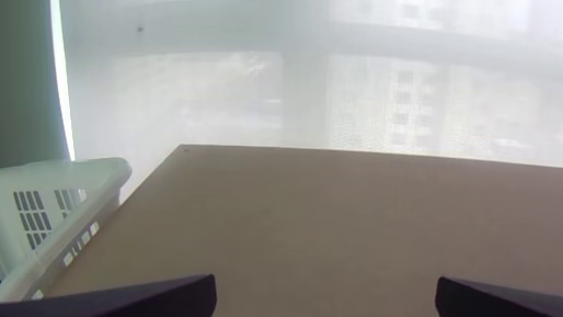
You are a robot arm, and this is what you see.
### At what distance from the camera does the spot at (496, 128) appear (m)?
0.637 metres.

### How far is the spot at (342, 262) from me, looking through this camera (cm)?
33.0 centimetres.

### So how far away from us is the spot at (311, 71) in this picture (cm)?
Approximately 66.6 centimetres.

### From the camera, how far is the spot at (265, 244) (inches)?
Somewhere near 14.2 inches.

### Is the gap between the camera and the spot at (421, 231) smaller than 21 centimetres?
no

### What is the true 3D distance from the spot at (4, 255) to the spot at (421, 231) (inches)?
The distance is about 28.1 inches.

